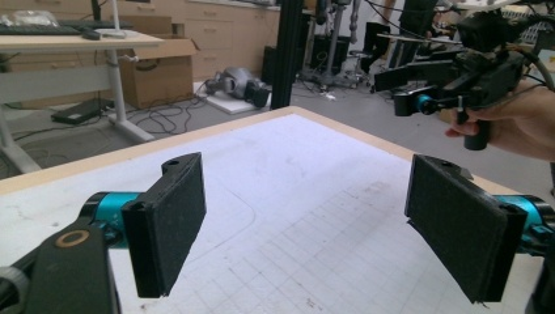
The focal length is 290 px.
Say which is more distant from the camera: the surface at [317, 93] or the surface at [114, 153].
The surface at [317, 93]
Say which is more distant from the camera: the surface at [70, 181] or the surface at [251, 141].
The surface at [251, 141]
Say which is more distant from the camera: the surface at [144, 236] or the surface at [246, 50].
The surface at [246, 50]
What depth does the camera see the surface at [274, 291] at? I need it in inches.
Roughly 10.6 inches
